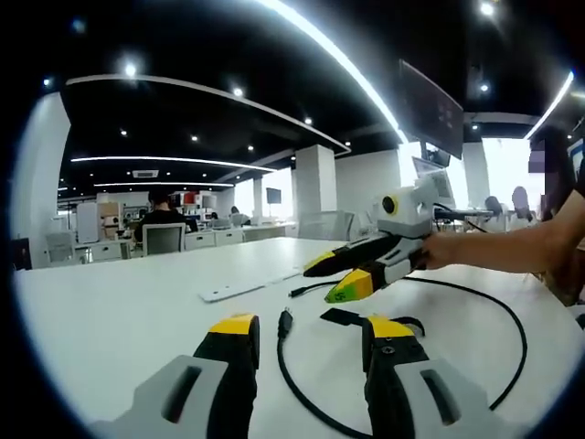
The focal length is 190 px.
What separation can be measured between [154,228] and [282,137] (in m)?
3.459

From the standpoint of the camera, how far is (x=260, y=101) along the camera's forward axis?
8.403 feet

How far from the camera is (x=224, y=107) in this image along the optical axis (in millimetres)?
2575

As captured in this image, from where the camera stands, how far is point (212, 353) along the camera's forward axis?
60mm

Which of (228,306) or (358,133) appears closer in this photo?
(228,306)

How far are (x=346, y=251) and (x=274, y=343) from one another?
0.465 ft

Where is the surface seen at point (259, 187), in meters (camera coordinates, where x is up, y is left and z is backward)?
(1.220, 1.538, -5.995)

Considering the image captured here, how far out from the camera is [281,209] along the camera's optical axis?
5.634 meters

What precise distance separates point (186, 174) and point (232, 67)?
15.756 feet

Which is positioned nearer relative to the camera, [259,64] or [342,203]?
[259,64]

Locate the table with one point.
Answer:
(109, 311)

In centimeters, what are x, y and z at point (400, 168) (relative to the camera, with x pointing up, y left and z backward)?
(138.6, -226.8, -415.1)

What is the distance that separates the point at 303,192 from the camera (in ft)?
14.548

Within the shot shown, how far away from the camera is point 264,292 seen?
0.337 m

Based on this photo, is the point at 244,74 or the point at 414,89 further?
the point at 244,74

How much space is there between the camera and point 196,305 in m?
0.265

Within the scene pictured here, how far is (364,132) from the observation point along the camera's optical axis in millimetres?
3755

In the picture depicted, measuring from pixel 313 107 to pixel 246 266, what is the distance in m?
3.187
